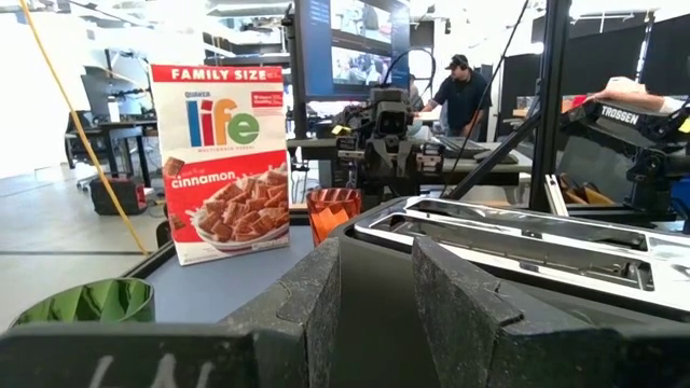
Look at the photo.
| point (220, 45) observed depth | 5.04 m. |
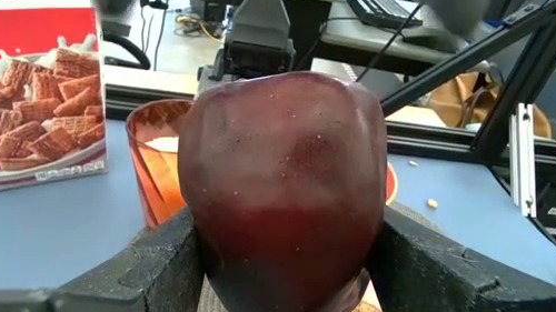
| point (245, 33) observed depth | 0.45 m. |
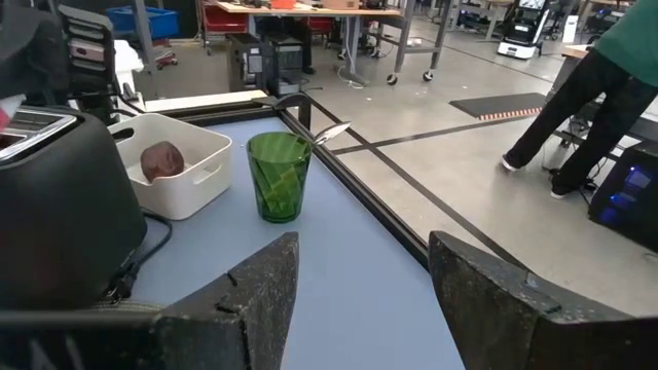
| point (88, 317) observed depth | 0.03 m. |
